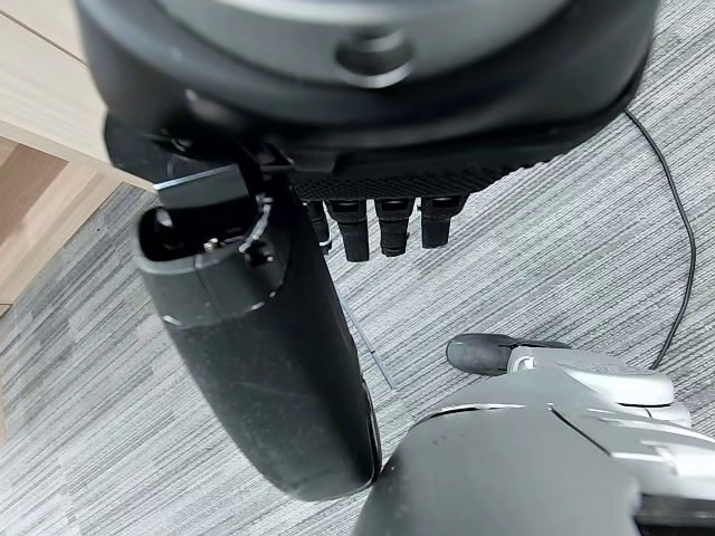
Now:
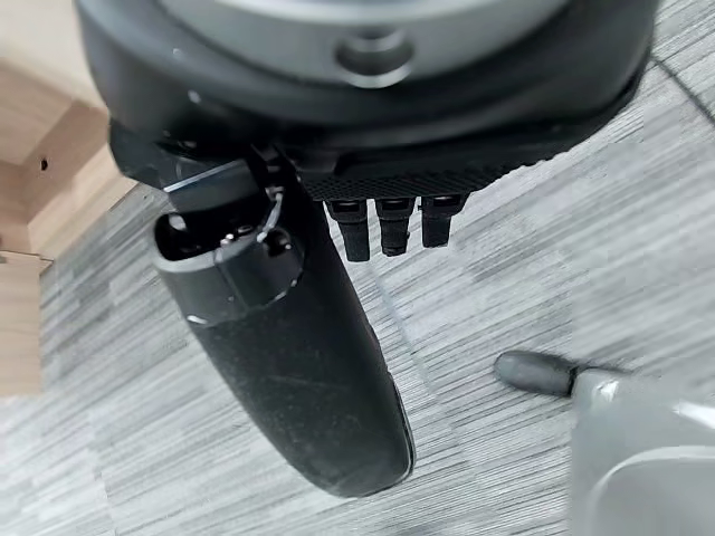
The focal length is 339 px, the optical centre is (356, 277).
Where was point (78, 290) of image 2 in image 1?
[38, 332]
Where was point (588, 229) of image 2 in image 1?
[515, 216]
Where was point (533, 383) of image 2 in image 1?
[479, 364]
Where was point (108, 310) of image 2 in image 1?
[70, 348]
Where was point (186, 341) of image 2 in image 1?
[151, 369]
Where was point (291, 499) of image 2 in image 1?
[269, 514]
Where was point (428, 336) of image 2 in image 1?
[385, 334]
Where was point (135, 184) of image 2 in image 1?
[88, 218]
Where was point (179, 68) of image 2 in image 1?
on the gripper
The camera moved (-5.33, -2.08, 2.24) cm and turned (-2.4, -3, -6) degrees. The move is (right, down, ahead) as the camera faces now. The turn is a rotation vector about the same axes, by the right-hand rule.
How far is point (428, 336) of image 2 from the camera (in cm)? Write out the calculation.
Match in image 1: (385, 334)
Lens distortion: small
Without the rotation = (385, 334) rotated by (2.4, 3, 6) degrees = (397, 323)
Shift in x = 397 - 428 = -31 px
Pixels from centre = 397 - 356 = 41 px
Depth = (focal length · move right - pixels from centre · move ahead) / shift = (339 · (-5.33) - 41 · 2.24) / (-31) = (-1806.87 - 91.84) / (-31) = -1898.71 / (-31) = 61.2 cm
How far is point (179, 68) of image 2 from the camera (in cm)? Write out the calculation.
Match in image 1: it moves with the camera, so can't triangulate
Depth by eye ≈ 4.3 cm
